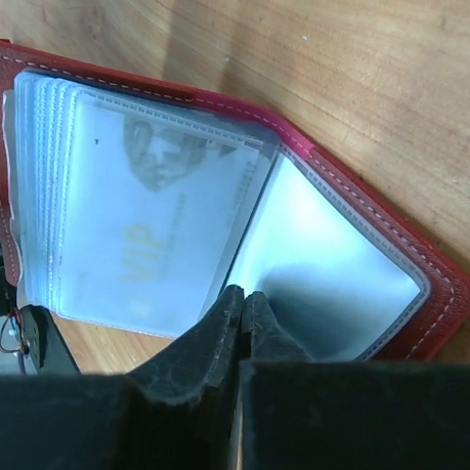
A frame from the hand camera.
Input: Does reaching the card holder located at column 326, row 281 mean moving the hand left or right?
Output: Right.
